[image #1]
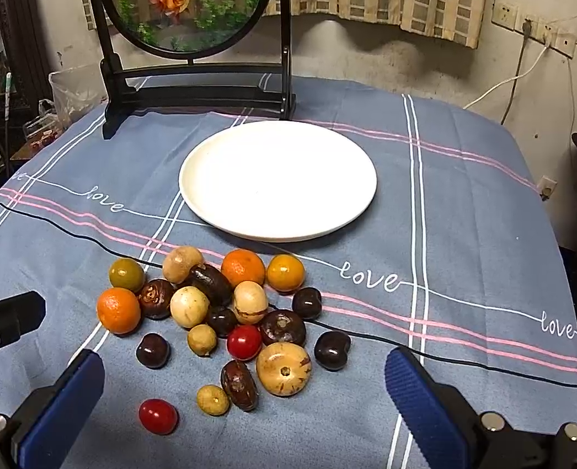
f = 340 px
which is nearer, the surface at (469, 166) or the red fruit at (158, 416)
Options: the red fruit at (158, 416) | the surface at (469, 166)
the red fruit at (158, 416)
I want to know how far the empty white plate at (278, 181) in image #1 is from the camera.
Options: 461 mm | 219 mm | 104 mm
461 mm
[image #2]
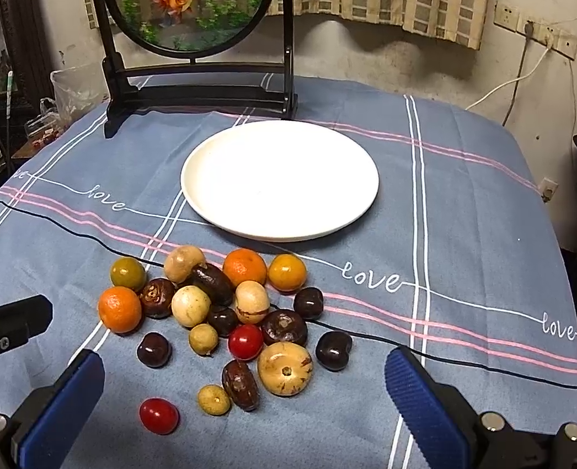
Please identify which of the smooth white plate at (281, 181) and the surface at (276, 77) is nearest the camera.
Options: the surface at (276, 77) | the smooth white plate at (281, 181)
the smooth white plate at (281, 181)
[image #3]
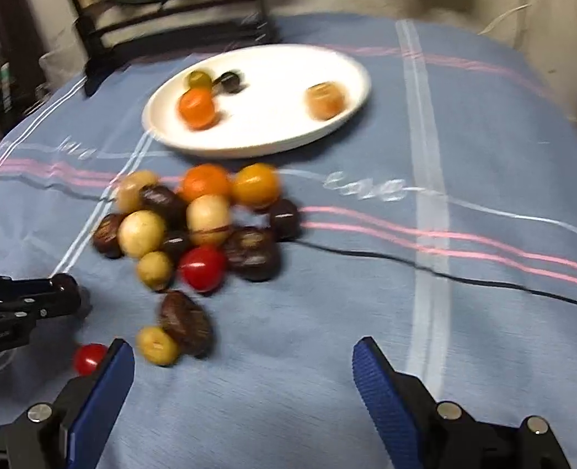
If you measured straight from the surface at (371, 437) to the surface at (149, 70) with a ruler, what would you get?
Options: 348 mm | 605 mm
605 mm
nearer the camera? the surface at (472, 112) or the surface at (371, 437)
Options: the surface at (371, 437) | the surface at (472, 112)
the surface at (371, 437)
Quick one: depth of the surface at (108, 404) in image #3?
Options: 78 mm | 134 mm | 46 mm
78 mm
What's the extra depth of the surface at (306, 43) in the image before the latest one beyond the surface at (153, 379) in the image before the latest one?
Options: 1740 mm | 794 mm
794 mm
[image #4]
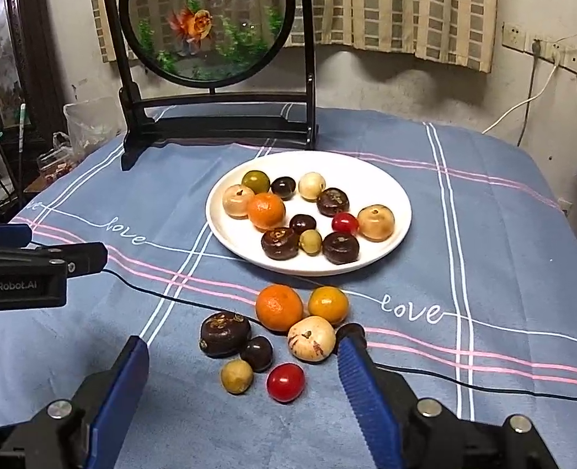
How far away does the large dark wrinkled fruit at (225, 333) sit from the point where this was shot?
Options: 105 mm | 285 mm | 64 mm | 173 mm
285 mm
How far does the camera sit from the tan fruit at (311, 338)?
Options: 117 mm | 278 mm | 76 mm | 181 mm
278 mm
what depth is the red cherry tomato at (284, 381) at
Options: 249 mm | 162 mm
249 mm
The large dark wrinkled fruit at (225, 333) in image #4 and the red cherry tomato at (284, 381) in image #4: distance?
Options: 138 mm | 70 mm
70 mm
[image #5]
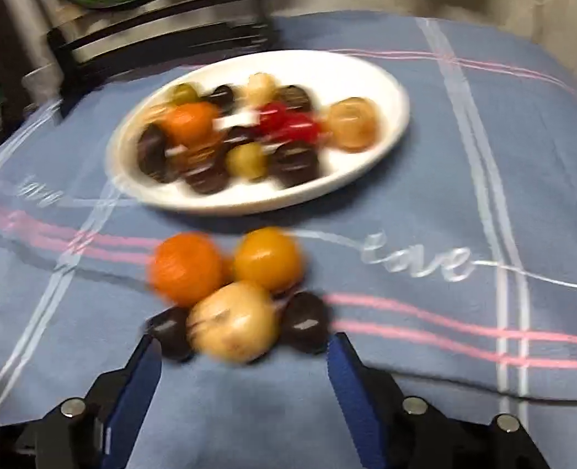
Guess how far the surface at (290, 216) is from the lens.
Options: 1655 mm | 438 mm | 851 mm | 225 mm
225 mm
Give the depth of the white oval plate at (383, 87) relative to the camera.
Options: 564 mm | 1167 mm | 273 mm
273 mm
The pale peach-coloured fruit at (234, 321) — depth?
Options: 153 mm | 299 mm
153 mm
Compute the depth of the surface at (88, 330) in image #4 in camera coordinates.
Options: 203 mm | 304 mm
304 mm
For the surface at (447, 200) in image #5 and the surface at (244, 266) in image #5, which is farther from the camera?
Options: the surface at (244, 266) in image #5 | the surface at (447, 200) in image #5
the surface at (447, 200) in image #5
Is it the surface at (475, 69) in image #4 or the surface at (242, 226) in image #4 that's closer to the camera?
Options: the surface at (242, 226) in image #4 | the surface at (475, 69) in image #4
the surface at (242, 226) in image #4
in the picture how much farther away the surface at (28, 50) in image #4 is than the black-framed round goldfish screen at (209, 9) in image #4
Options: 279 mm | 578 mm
578 mm
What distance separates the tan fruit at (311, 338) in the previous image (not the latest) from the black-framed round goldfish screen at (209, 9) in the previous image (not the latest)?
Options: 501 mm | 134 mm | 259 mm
501 mm
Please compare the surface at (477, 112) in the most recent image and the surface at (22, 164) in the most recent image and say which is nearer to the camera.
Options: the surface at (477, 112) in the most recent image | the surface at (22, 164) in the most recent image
the surface at (477, 112) in the most recent image
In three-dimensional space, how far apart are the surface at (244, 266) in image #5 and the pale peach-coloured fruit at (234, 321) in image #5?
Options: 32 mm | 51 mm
32 mm
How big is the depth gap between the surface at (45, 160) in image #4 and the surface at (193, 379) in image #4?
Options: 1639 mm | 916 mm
916 mm
